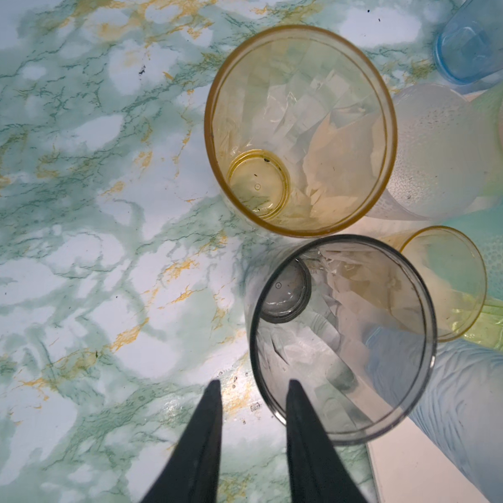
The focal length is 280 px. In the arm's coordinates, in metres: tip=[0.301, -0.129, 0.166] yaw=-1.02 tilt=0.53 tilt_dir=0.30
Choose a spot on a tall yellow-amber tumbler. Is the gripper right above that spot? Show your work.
Tall yellow-amber tumbler: at (286, 189)
Where the gripper would land: (223, 303)
Offset right in the picture: about 0.055 m
Offset up in the picture: about 0.095 m
Picture right, in the arm's axes = (cos(yaw), sin(yaw)) = (cos(-1.02), sin(-1.02)) = (0.523, -0.852)
Picture up, in the arm's axes = (-sin(yaw), cos(yaw)) = (0.852, 0.523)
Move = offset right * picture right + offset up * picture up = 0.055 * (0.523, -0.852) + 0.095 * (0.852, 0.523) = (0.110, 0.003) m
Target = tip + move = (0.301, -0.129) + (0.110, 0.003) = (0.411, -0.126) m
Length of the move = sqrt(0.110^2 + 0.003^2) = 0.110 m
Lined up (within 0.02 m)? 0.110 >= 0.02, so no
